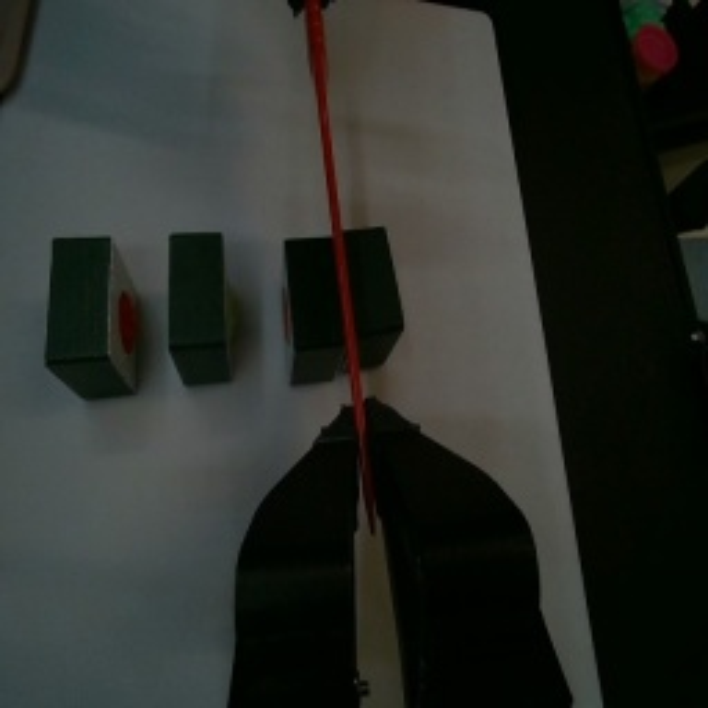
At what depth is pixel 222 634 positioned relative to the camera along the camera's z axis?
6.03 inches

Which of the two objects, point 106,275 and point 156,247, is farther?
point 156,247

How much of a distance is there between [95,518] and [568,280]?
22.6 cm

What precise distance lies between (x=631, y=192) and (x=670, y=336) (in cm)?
6.5

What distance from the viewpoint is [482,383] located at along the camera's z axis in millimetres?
195

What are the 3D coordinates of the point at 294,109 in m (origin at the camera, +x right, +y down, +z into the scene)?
(-0.030, -0.095, 0.214)

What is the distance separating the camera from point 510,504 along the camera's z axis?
8.1 cm

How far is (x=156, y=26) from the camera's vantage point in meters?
0.213

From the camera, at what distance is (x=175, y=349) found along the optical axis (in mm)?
138

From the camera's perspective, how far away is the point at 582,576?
18.2 centimetres

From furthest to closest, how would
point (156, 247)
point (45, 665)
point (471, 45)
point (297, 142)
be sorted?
point (471, 45)
point (297, 142)
point (156, 247)
point (45, 665)

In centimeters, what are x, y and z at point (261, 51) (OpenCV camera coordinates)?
(-4.8, -12.1, 21.9)

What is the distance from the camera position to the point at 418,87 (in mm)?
231

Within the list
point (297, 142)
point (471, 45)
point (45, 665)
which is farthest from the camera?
point (471, 45)

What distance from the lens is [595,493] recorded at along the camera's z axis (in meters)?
0.191

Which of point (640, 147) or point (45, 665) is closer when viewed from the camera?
point (45, 665)

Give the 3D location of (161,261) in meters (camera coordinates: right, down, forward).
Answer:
(-0.084, -0.033, 0.184)

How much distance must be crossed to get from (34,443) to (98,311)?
5.4 cm

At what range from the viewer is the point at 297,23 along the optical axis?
0.748ft

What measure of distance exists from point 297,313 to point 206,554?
0.076m

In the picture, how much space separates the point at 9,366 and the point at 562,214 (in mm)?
260

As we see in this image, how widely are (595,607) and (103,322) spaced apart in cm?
20.9

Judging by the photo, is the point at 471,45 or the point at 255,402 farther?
the point at 471,45
